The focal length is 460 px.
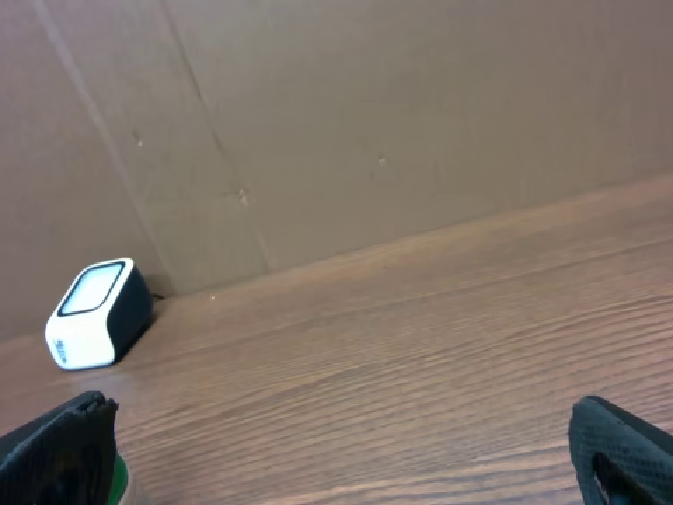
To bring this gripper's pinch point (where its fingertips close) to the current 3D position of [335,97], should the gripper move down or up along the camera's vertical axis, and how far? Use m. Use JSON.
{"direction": "up", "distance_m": 0.224}

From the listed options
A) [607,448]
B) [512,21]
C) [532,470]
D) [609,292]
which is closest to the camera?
[607,448]

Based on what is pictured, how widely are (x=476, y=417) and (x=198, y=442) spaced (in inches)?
8.94

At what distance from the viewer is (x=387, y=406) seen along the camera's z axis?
13.91 inches

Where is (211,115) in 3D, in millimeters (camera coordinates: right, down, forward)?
(-156, -171, 572)

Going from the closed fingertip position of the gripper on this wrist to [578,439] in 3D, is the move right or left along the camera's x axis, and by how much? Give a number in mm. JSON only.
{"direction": "right", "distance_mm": 46}

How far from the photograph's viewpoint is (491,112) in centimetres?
55.5

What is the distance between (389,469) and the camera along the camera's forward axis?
0.992ft

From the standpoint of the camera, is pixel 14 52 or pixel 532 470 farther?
pixel 14 52

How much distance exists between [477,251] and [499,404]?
9.50 inches

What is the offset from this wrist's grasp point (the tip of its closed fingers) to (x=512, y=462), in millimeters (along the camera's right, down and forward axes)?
(106, 96, 183)

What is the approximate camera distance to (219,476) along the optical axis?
0.342m

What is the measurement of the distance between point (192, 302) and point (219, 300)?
0.156 ft

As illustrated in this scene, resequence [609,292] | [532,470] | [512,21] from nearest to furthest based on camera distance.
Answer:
[532,470]
[609,292]
[512,21]

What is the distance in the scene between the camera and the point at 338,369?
0.412 metres

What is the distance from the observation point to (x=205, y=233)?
0.641 m

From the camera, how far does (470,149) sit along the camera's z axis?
57.5 centimetres

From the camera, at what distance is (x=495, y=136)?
0.567 metres

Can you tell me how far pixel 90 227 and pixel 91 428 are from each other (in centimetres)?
63.5

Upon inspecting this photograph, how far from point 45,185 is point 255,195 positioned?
284mm

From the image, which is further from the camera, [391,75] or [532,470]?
[391,75]

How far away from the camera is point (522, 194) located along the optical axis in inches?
23.49

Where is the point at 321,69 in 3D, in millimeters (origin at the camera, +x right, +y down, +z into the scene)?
(-17, -219, 544)

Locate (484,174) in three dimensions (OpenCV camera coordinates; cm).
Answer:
(19.4, -10.2, 58.8)

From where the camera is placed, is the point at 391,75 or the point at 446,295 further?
the point at 391,75

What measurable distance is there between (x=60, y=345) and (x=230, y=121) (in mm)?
337

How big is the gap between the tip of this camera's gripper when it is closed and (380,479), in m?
0.233
